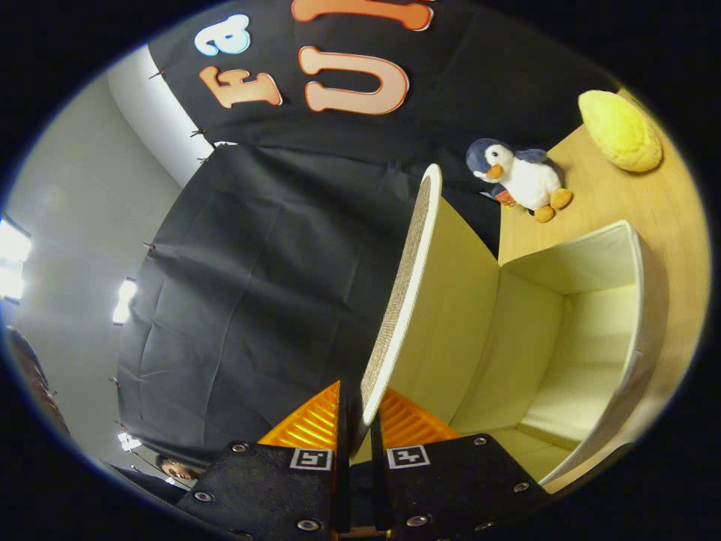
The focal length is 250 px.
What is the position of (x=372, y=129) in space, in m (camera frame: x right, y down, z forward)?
(0.043, -0.559, 0.722)

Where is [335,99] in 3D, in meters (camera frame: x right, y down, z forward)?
(-0.073, -0.614, 0.588)

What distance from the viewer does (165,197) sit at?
1.808 m

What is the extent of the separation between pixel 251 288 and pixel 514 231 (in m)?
0.811

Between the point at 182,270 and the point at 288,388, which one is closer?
the point at 288,388

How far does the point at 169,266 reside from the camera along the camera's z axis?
783 mm

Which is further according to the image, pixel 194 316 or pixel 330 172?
pixel 330 172

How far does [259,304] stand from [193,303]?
0.273m

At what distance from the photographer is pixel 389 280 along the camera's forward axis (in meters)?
0.807

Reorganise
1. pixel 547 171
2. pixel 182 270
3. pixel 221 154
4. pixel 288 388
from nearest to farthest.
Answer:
pixel 547 171 < pixel 288 388 < pixel 182 270 < pixel 221 154

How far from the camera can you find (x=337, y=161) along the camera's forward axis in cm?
90.0

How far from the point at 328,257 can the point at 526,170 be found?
65.1 centimetres

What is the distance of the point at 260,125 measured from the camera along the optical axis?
813 millimetres

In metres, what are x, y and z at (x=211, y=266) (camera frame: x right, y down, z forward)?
(-0.548, -0.023, 0.793)

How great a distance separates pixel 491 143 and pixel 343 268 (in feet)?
1.998

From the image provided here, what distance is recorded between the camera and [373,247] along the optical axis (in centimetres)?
84.0

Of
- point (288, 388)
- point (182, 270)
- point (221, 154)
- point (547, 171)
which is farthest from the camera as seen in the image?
point (221, 154)

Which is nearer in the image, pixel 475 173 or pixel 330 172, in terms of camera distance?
pixel 475 173

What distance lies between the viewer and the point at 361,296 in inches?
30.82

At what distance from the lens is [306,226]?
2.812 ft

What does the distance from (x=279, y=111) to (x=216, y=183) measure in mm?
480

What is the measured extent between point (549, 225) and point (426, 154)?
1.805 ft

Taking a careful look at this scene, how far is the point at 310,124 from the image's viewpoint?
0.759 m
